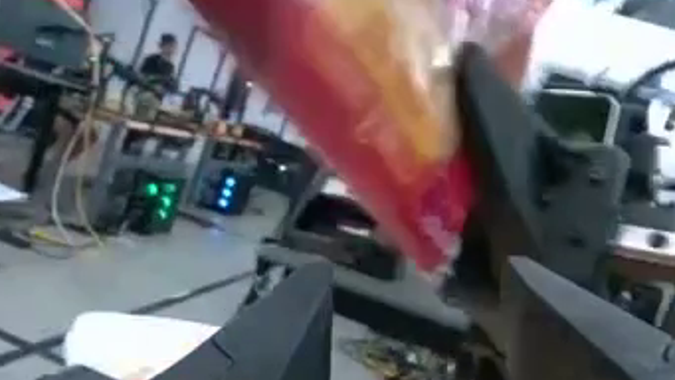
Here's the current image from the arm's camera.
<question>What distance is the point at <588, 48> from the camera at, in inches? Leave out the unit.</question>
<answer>161.5</answer>
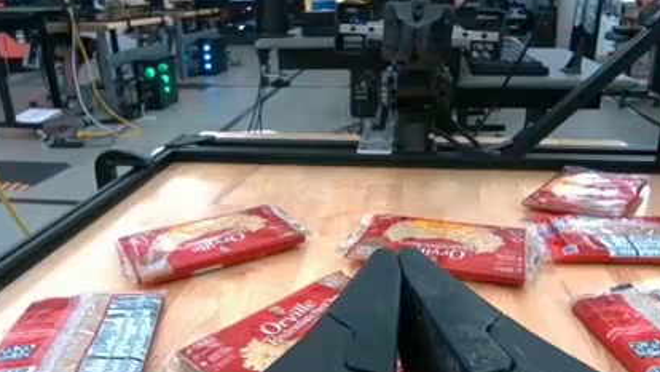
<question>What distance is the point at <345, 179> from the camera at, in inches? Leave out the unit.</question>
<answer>27.5</answer>
